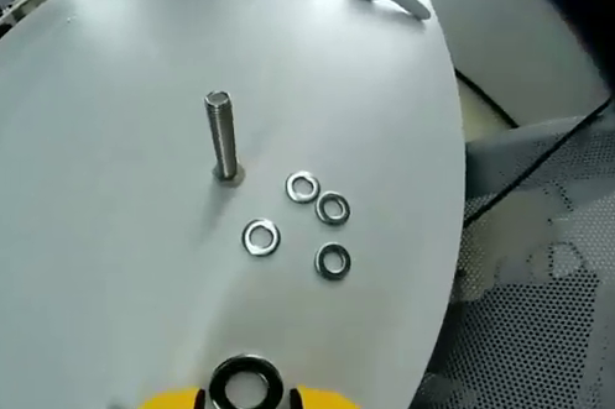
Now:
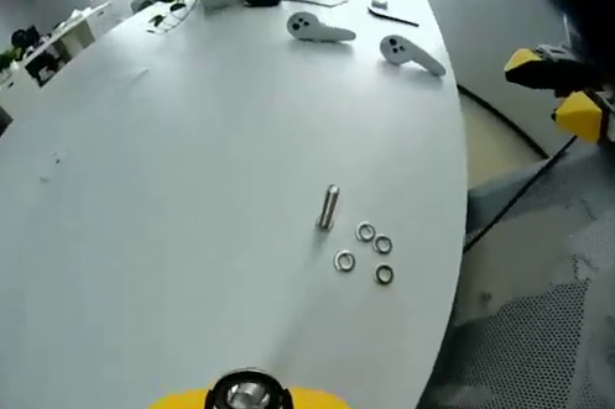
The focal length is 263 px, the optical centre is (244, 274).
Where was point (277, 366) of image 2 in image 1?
hidden
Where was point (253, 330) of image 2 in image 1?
[112, 350]
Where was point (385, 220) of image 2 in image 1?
[339, 169]
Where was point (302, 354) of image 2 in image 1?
hidden
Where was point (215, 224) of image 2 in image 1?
[75, 187]
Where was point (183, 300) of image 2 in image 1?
[34, 301]
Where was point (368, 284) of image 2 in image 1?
[303, 278]
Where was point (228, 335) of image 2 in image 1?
[82, 355]
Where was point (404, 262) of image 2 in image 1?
[370, 240]
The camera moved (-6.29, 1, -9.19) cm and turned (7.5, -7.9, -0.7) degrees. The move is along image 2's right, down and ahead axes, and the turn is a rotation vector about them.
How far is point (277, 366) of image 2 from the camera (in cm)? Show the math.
Match in image 1: hidden, so can't triangulate
Depth ≈ 21.0 cm
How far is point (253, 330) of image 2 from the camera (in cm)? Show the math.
Match in image 1: (112, 350)
Lens distortion: too large to triangulate
Depth ≈ 22.1 cm
